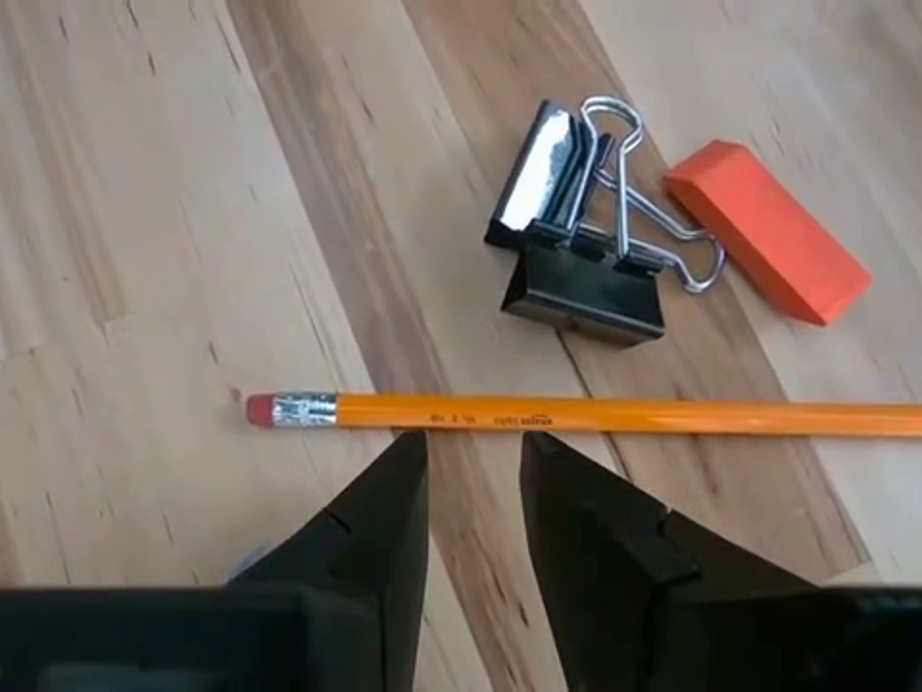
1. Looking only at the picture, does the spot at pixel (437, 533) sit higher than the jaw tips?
no
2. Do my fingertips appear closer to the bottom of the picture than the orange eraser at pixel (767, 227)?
yes
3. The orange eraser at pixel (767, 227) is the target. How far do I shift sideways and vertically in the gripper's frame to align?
6.9 cm right, then 3.1 cm up
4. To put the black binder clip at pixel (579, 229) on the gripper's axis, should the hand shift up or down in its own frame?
up
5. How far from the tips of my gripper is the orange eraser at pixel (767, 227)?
roughly 9.1 cm
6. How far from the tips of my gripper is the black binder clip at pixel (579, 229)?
roughly 6.2 cm
